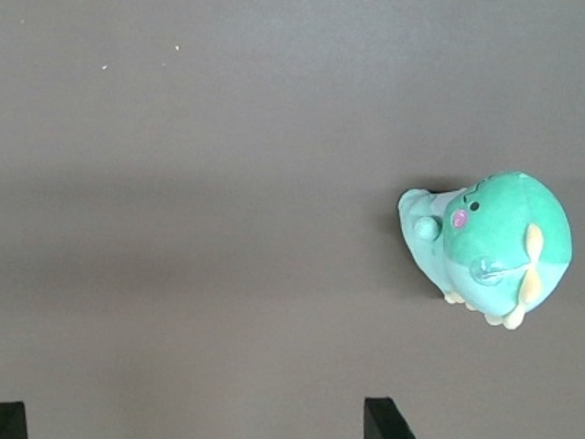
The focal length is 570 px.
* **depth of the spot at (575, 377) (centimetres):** 71.2
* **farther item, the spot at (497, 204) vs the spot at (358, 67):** spot at (358, 67)
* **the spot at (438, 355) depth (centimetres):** 69.3
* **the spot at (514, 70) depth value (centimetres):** 62.6
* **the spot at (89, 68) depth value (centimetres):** 59.0
